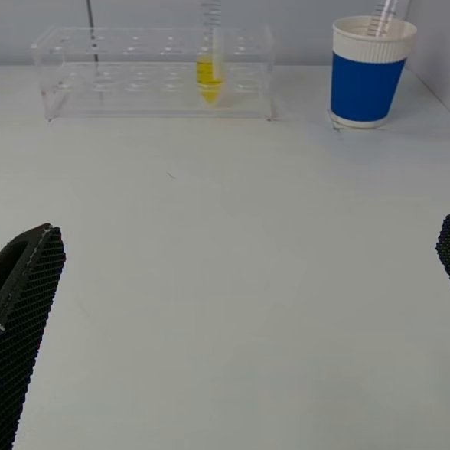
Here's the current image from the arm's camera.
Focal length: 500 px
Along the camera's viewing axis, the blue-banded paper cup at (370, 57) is 0.450m out.
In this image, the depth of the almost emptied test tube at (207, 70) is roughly 0.499m.
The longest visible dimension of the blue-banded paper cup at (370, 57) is 0.089m.
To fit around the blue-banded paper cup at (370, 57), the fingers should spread 0.062m.
